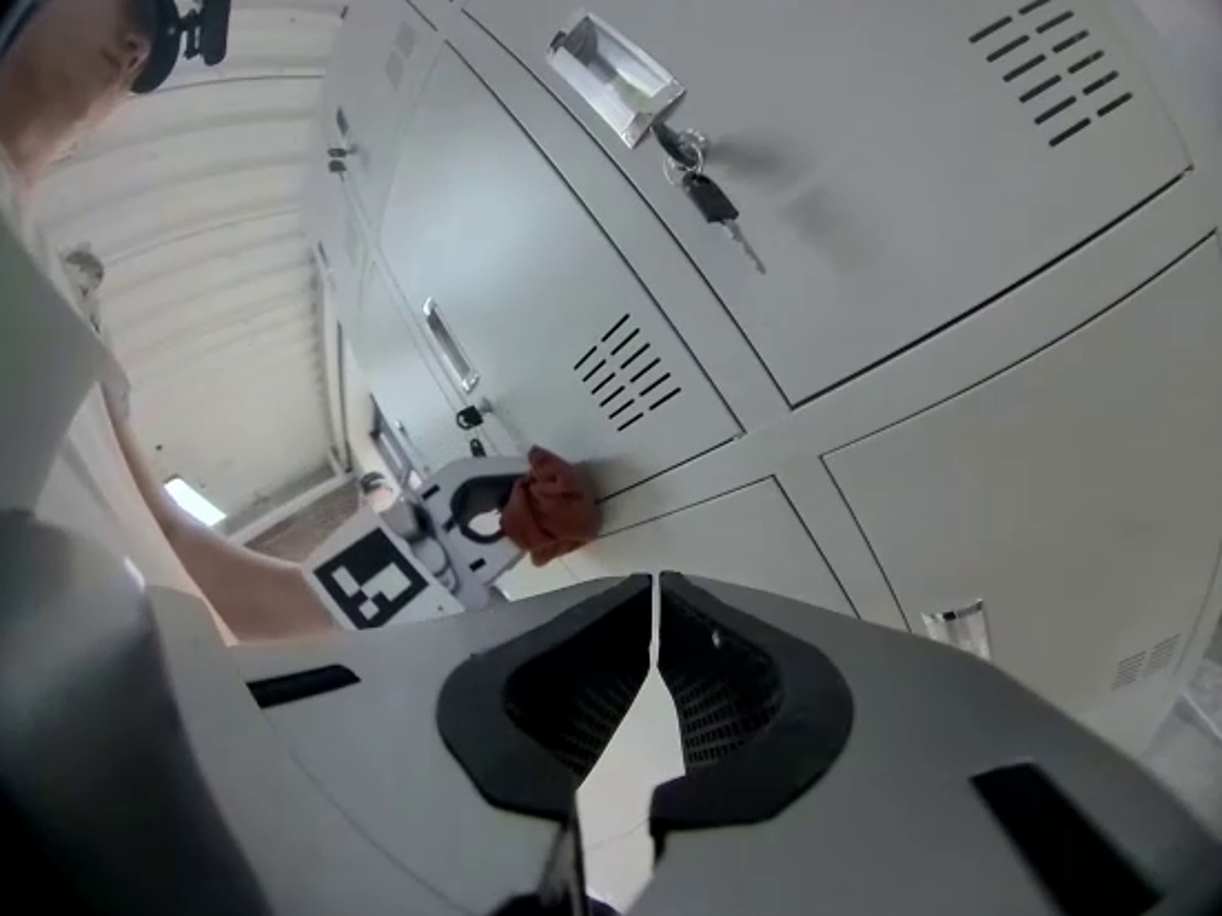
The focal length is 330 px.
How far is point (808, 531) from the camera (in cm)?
19.1
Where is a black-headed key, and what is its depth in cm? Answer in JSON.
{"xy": [708, 200], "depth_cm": 12.0}
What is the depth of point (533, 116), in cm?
17.5
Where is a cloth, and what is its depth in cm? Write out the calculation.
Position in the image: (553, 506)
Edge pixels: (511, 493), (596, 532)
Size in the image = √((596 - 511)² + (532 - 493)²) = 94 px
Actual size ≈ 7.2 cm
Depth = focal length × actual size / size in the image = 330 × 7.2 / 94 = 25.3 cm
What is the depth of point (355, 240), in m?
0.37
